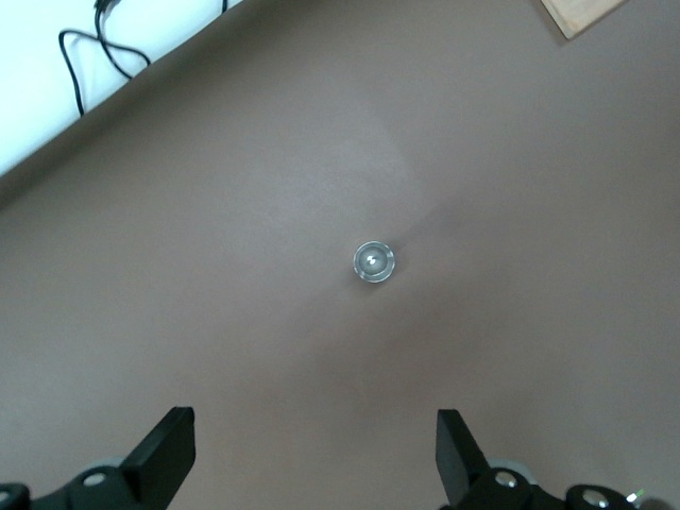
In the wrist-mounted camera's picture, how far above or below the tool's aim does the jigger near column 374, row 262 appear?
=> 19 mm up
How far away does the jigger near column 374, row 262 sit from the point where this was shot?
=> 595 mm
Tell me the sideways distance I'd have to cover to line up with the jigger near column 374, row 262.
=> 54 mm right
